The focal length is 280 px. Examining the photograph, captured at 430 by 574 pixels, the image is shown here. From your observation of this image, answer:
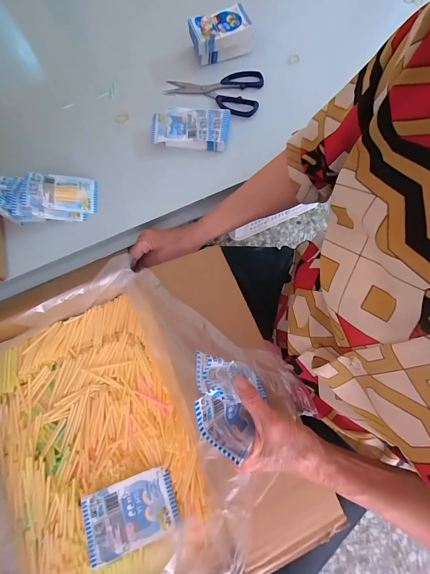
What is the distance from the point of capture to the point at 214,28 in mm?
527

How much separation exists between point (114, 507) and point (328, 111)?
0.526 m

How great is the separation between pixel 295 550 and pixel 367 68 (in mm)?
497

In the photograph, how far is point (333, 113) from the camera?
30.2cm

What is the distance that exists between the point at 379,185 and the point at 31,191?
45.7cm

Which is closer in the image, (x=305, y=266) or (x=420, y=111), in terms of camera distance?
(x=420, y=111)

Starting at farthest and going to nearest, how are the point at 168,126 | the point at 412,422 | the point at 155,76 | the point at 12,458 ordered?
the point at 155,76, the point at 168,126, the point at 12,458, the point at 412,422

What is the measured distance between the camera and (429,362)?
0.187 metres

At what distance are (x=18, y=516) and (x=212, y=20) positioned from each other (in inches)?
33.60

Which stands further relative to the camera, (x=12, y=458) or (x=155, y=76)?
(x=155, y=76)

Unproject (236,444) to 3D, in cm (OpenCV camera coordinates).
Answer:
(2.0, 14.5, 25.6)

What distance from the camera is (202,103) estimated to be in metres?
0.532

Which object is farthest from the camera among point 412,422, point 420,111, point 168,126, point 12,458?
point 168,126

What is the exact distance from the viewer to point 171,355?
14.27 inches

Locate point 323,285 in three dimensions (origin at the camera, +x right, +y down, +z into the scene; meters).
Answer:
(0.101, -0.001, 0.258)

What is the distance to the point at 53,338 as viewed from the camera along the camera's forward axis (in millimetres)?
422

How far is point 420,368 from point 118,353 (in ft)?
1.204

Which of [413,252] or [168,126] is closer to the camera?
[413,252]

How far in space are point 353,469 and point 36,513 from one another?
14.93 inches

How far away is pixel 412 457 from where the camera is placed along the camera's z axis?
0.195m

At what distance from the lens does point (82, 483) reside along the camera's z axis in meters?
0.354

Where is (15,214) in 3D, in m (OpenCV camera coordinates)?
(-0.300, -0.109, 0.416)

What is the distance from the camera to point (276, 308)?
50.8 cm
